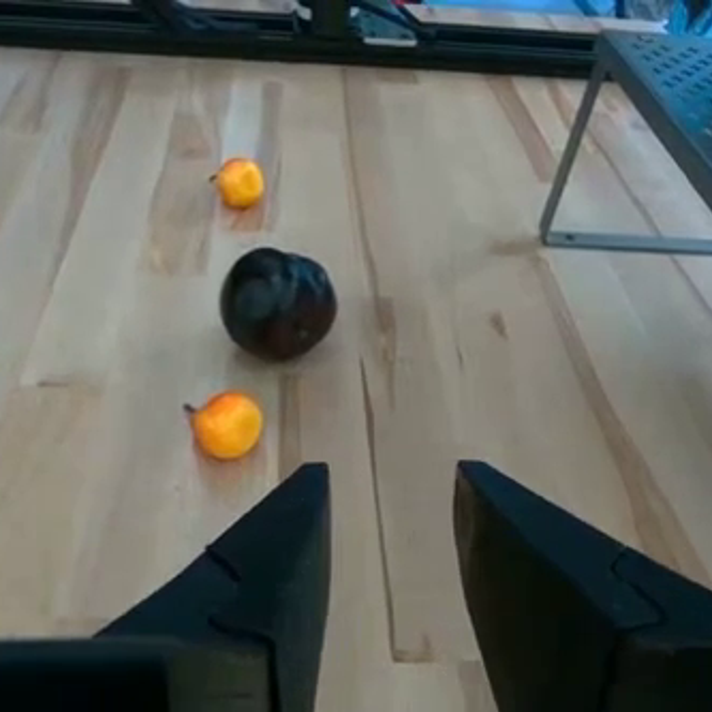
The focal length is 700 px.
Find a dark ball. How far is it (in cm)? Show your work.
Location: (281, 306)
Endpoints: (222, 287), (332, 323)
Span in the image = √((332 - 222)² + (323 - 287)²) = 116 px
True span ≈ 5.8 cm
Depth = focal length · true span / span in the image = 700 · 5.8 / 116 = 35.0 cm
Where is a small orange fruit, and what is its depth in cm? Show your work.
Location: (227, 420)
Endpoints: (195, 438), (261, 413)
Span in the image = √((261 - 195)² + (438 - 413)²) = 71 px
True span ≈ 3.2 cm
Depth = focal length · true span / span in the image = 700 · 3.2 / 71 = 31.5 cm
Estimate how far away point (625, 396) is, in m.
0.382
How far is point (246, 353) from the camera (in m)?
0.381
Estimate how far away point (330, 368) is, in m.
0.378
